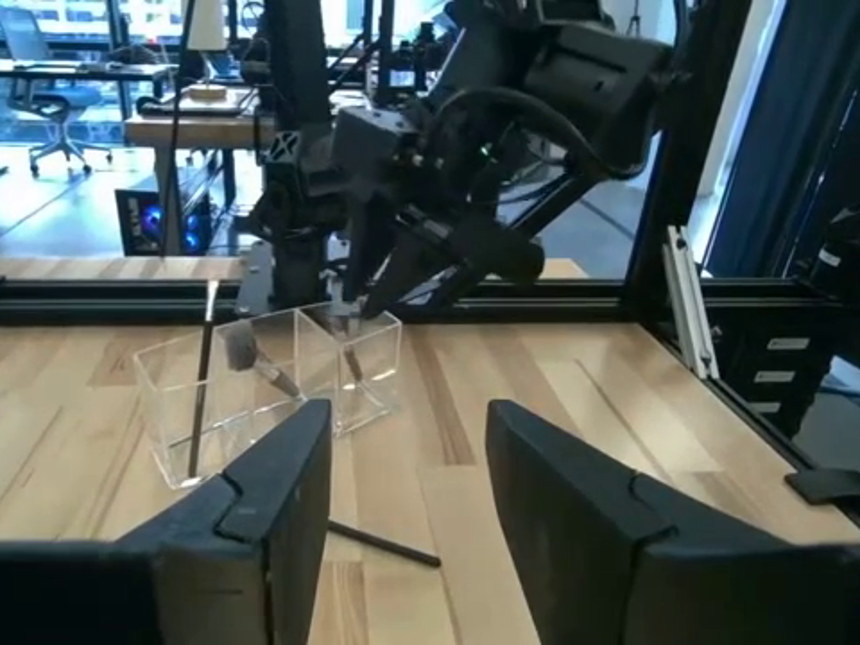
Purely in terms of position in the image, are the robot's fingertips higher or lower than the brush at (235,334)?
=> Lower.
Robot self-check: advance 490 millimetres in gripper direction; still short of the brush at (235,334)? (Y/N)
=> N.
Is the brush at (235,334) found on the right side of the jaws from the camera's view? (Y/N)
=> N.
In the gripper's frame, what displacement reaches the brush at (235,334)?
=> Left: 93 millimetres; down: 78 millimetres; forward: 259 millimetres.
